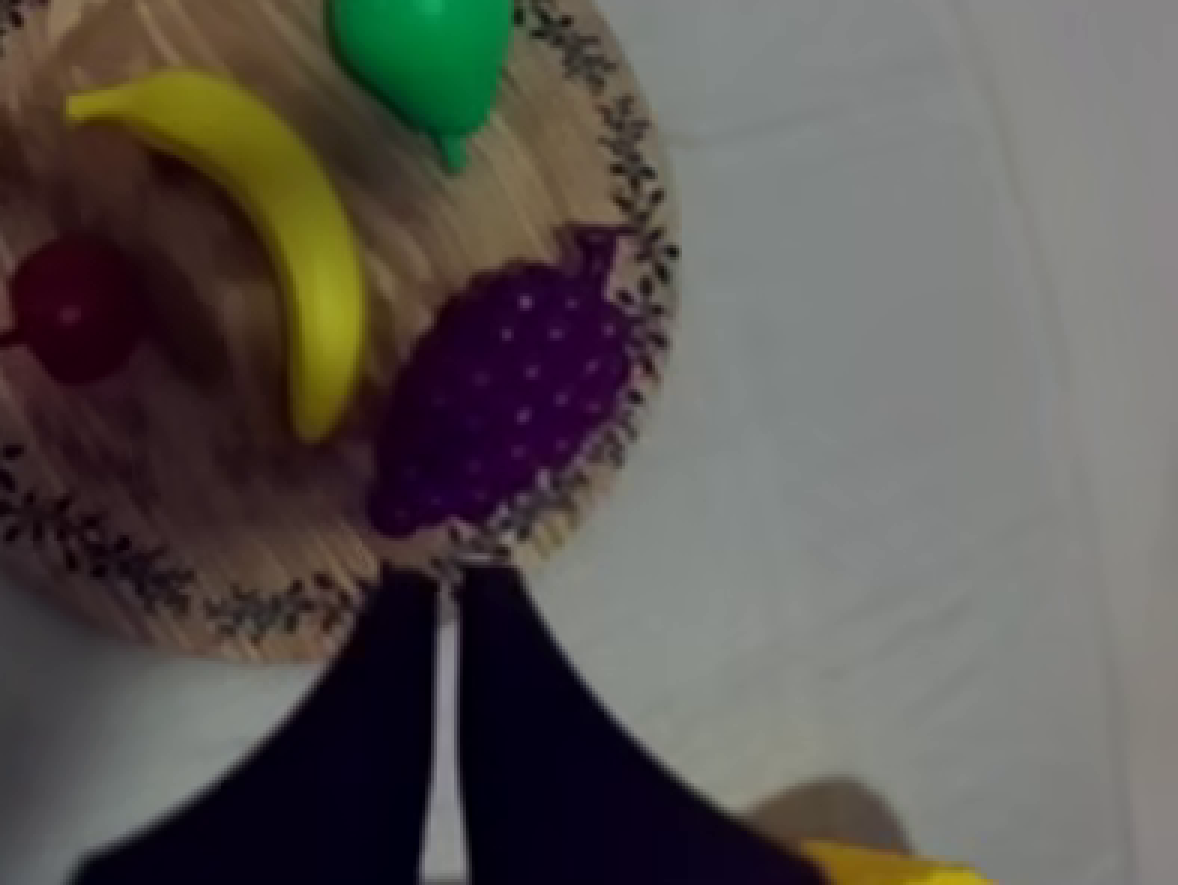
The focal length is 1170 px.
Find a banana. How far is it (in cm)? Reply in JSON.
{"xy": [183, 109], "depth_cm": 37.5}
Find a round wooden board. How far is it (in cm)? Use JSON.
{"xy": [136, 488], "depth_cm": 38.7}
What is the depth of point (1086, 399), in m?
0.541
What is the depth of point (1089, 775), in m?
0.551
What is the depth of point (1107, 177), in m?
0.499
